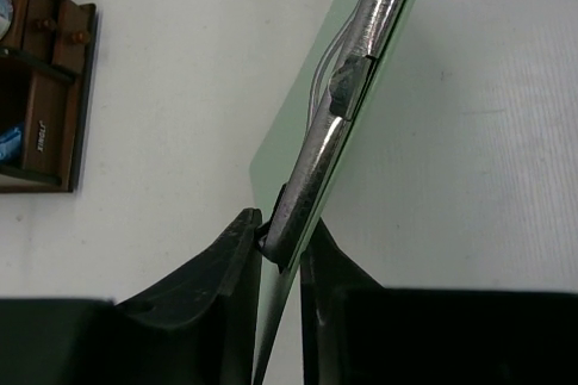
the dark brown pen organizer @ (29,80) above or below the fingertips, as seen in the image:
Above
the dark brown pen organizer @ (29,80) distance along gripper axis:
25.5 centimetres
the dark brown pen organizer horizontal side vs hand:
Left
